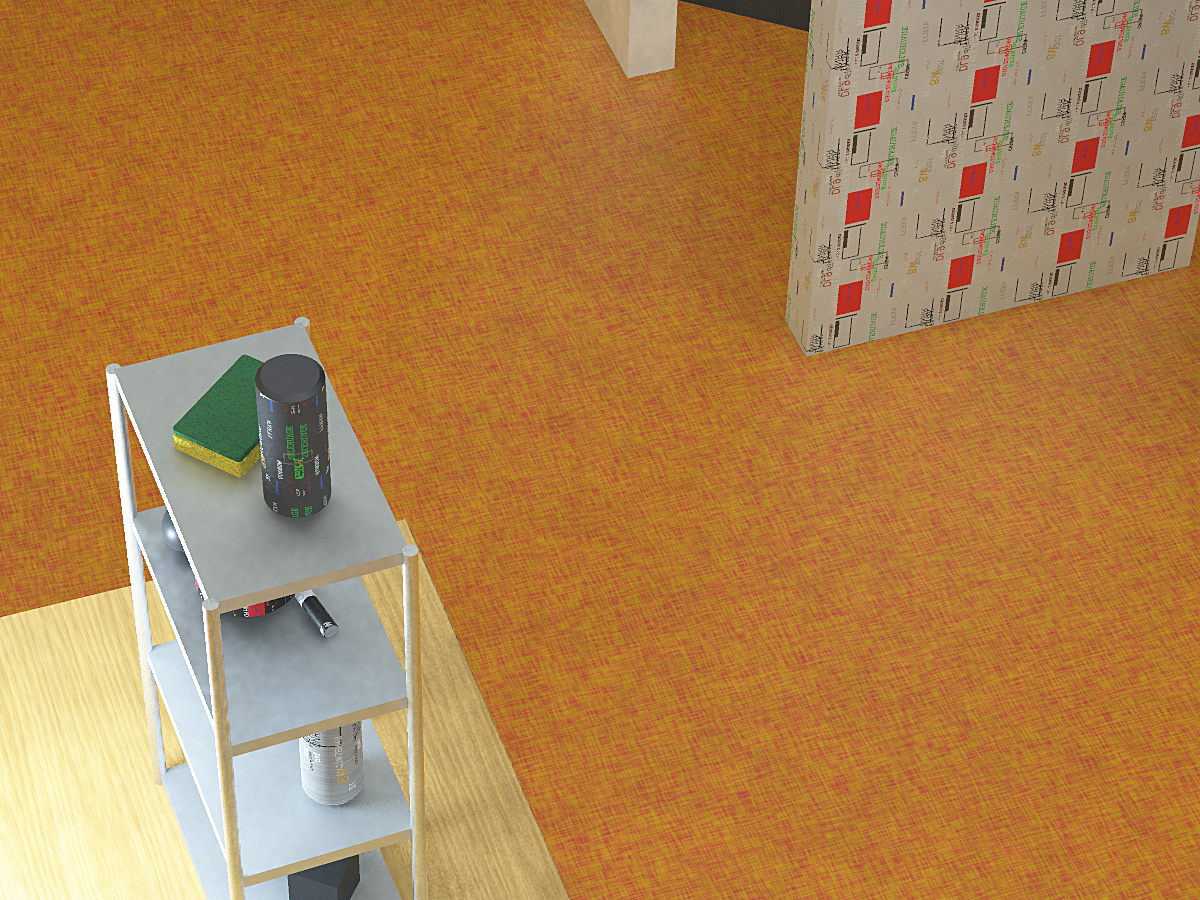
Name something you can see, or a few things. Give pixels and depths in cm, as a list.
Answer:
- can (293, 435): 256.2 cm
- sponge (224, 421): 267.1 cm

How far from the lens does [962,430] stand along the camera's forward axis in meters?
4.316

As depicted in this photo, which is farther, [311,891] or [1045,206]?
[1045,206]

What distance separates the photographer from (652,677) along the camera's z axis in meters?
4.016

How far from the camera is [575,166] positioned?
15.292 ft

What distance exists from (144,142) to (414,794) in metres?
2.049

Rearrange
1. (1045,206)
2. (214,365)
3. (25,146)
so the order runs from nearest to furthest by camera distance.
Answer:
1. (214,365)
2. (1045,206)
3. (25,146)

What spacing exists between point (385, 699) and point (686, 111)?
2149mm

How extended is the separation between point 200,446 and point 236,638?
0.193m

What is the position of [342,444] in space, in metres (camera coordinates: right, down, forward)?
(-0.205, -0.004, 2.690)

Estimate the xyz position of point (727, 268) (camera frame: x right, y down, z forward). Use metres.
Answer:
(0.171, -0.243, 4.522)

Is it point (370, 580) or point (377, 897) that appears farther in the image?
point (370, 580)

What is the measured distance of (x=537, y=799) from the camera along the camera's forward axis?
3883mm

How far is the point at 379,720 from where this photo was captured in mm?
3178

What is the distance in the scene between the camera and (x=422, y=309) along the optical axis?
4.454 meters

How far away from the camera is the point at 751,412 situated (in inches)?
170.53

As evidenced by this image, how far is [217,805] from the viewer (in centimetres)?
286.8

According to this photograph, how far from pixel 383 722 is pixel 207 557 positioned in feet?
1.998
